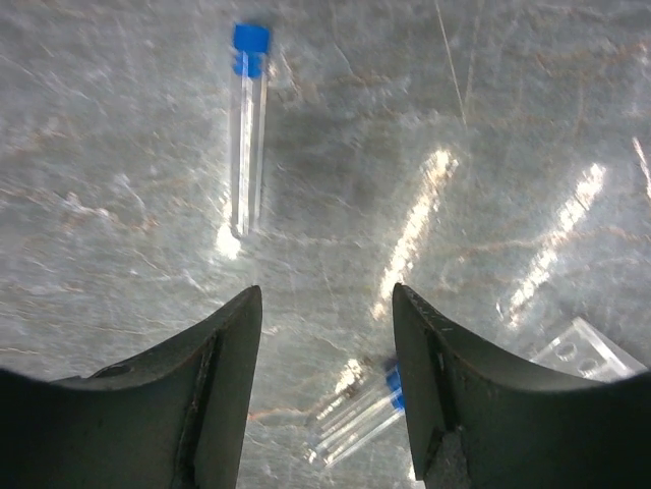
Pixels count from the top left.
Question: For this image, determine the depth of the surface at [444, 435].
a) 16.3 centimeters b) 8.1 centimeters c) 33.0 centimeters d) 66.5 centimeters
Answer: b

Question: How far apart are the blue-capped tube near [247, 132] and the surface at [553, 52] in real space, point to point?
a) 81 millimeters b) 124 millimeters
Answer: b

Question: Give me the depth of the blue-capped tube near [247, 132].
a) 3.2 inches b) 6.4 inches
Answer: b

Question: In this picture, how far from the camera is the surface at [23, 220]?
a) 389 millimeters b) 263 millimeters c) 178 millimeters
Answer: c

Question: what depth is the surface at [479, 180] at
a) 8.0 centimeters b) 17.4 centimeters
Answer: b

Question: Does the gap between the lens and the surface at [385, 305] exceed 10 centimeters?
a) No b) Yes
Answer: b

